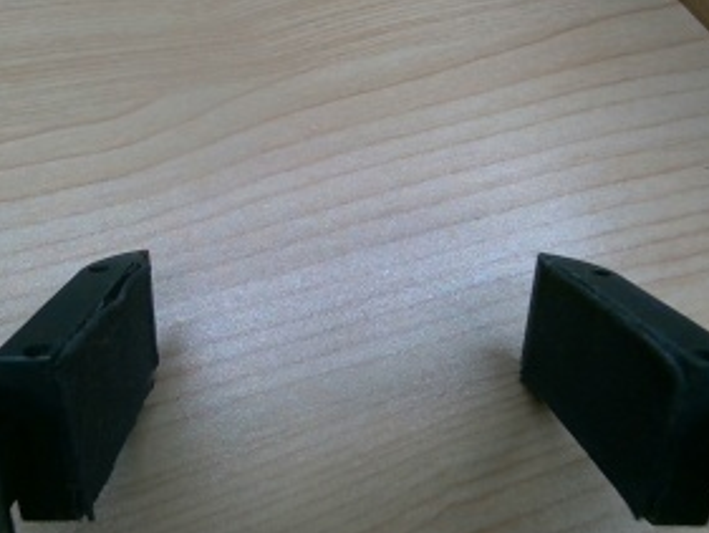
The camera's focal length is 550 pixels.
Comparing point [462, 84] and point [69, 498], the more distant object is point [462, 84].
The depth at point [137, 84] is 5.3 inches.
Judging by eye, point [243, 8] is 6.0 inches from the camera.
The nearer to the camera, of point [422, 445] and point [462, 203], is point [422, 445].
The distance from the camera to point [165, 82] is 5.4 inches.
A straight line from point [462, 203] to point [422, 445] would be 2.2 inches long.
The Euclidean distance from point [69, 498] to point [462, 84] measures 5.0 inches.
